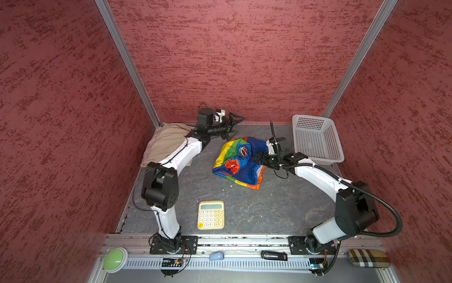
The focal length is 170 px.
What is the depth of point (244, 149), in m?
0.994
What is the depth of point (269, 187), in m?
0.940
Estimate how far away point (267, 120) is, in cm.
126.3
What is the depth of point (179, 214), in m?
0.838
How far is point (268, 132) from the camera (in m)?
1.217
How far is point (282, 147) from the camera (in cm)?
69.3
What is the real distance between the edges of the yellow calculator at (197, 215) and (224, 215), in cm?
12.9
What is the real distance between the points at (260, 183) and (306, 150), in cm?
40.7
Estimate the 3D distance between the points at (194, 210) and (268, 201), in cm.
38.4
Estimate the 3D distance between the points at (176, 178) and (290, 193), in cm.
65.5
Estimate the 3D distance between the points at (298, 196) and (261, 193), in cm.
19.5
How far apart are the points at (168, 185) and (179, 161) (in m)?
0.085
